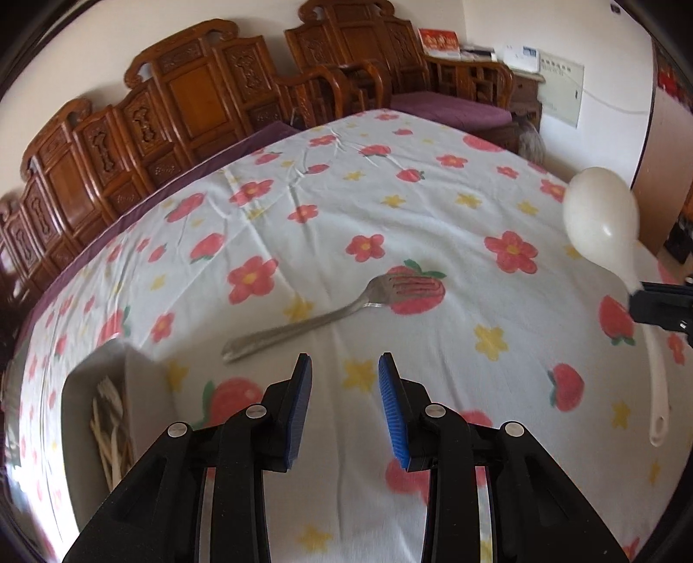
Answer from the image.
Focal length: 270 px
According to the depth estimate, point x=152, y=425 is 127 millimeters from the camera.
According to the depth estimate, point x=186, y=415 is 164 millimeters from the camera.
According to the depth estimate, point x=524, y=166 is 299 millimeters from the camera.
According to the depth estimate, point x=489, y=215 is 240 millimeters from the camera.
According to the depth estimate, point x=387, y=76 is 528 millimeters from the camera.
